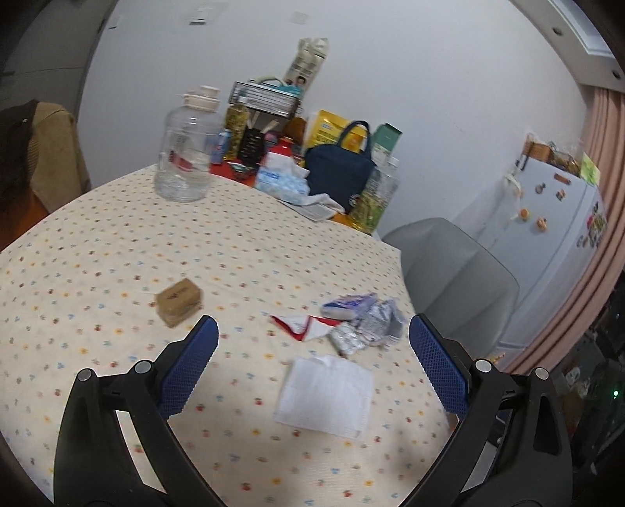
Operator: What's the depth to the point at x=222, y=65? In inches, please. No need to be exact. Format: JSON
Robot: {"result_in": 30}
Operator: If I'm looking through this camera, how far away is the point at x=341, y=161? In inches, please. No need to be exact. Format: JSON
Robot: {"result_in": 26}
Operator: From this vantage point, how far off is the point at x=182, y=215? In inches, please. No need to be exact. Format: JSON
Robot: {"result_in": 15}
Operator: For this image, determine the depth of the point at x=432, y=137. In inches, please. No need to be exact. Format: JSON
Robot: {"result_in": 36}
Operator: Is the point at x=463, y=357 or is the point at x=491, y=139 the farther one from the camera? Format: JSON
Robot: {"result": "point at x=491, y=139"}
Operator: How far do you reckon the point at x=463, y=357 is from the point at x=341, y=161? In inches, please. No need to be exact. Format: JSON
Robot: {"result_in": 26}
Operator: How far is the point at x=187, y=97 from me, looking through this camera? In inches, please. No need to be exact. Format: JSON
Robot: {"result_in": 13}
